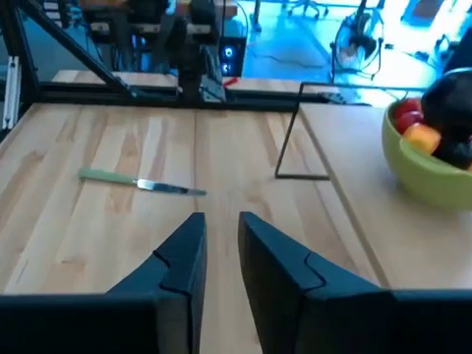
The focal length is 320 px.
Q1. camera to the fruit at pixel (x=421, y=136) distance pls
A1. 0.277 m.

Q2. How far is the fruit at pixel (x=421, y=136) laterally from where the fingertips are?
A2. Right 0.185 m.

